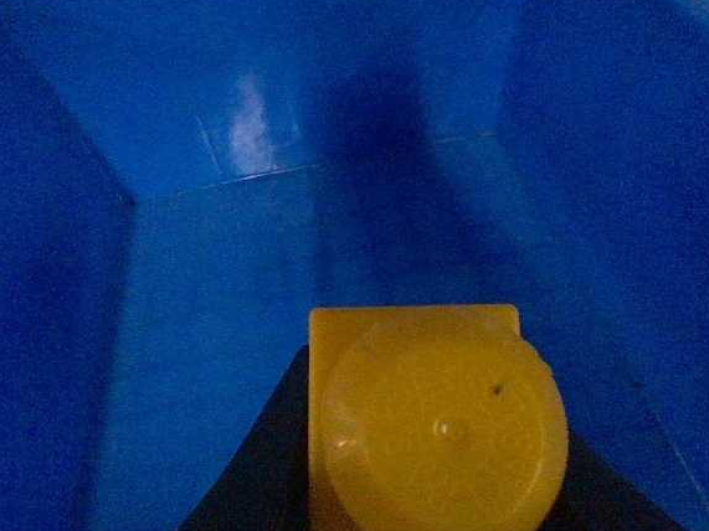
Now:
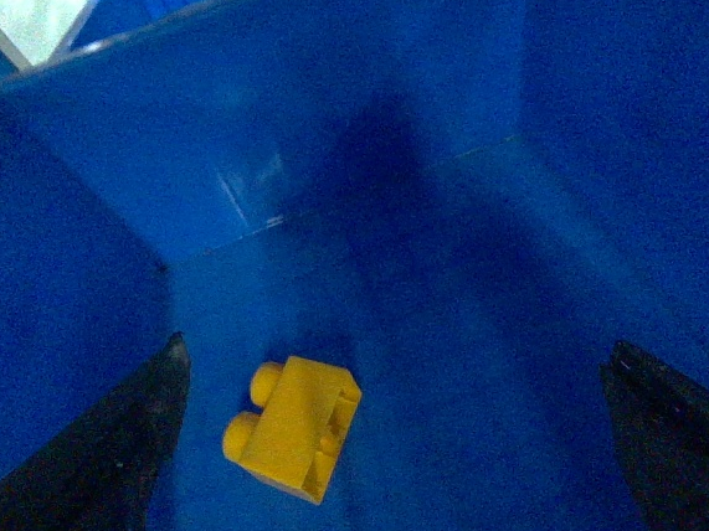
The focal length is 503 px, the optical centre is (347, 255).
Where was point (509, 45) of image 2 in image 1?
[499, 44]
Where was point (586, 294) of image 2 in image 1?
[525, 289]
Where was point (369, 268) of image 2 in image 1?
[330, 234]
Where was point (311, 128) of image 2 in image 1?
[297, 89]
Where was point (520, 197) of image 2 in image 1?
[484, 192]
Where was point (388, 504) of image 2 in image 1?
hidden
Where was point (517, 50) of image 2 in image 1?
[505, 50]
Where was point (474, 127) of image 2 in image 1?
[454, 117]
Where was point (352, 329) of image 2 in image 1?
[304, 287]
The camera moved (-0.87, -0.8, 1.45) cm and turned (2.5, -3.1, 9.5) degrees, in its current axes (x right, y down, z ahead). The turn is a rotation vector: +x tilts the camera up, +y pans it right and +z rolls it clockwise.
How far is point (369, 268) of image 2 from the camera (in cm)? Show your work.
In image 1: (330, 234)
Lens distortion: small
Corrected for the turn = (330, 234) rotated by (-2.5, 3.1, -9.5) degrees = (356, 257)
Shift in x = 356 − 369 = -13 px
Pixels from centre = 356 − 347 = 9 px
Depth = (focal length × move right − pixels from centre × move ahead) / shift = (503 × (-0.87) − 9 × 1.45) / (-13) = (-437.61 − 13.05) / (-13) = -450.66 / (-13) = 34.7 cm
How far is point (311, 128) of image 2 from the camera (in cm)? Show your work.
In image 1: (297, 89)
Lens distortion: small
Corrected for the turn = (297, 89) rotated by (-2.5, 3.1, -9.5) degrees = (300, 122)
Shift in x = 300 − 311 = -11 px
Pixels from centre = 300 − 347 = -47 px
Depth = (focal length × move right − pixels from centre × move ahead) / shift = (503 × (-0.87) − (-47) × 1.45) / (-11) = (-437.61 − (-68.15)) / (-11) = -369.46 / (-11) = 33.6 cm
